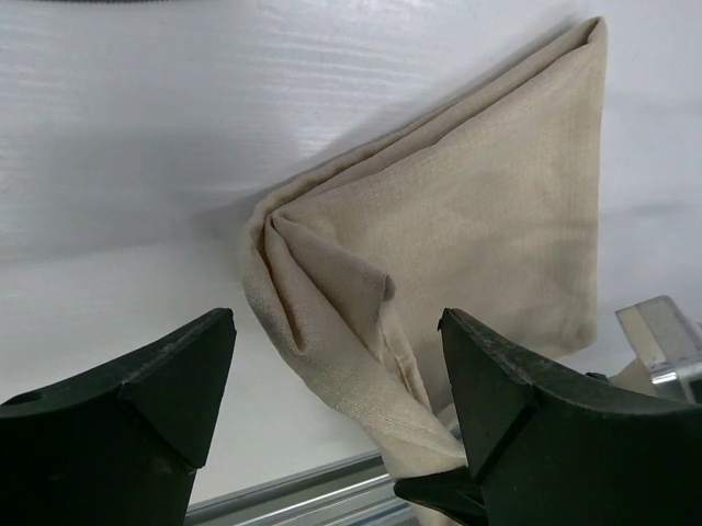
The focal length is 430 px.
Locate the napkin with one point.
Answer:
(494, 208)

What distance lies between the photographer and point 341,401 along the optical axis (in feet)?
0.547

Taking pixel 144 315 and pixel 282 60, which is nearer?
pixel 282 60

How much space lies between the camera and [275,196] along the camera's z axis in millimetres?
181

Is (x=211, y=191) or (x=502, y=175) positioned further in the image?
(x=502, y=175)

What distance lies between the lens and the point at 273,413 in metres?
0.255

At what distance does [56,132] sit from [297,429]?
0.208 metres

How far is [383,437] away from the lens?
198mm

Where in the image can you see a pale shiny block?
(658, 334)

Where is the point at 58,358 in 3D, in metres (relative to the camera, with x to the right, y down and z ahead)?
(-0.124, 0.038, 0.179)

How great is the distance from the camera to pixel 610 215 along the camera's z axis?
0.968 feet

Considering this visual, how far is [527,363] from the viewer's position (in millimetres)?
92

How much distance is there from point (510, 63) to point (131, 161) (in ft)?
0.552

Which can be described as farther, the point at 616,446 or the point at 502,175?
the point at 502,175

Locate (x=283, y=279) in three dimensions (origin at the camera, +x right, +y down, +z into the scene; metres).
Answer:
(-0.027, 0.004, 0.166)

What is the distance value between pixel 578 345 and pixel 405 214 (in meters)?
0.228

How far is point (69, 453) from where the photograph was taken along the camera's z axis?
0.208 feet

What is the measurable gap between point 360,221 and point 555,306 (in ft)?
0.636

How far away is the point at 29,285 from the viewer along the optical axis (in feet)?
0.519
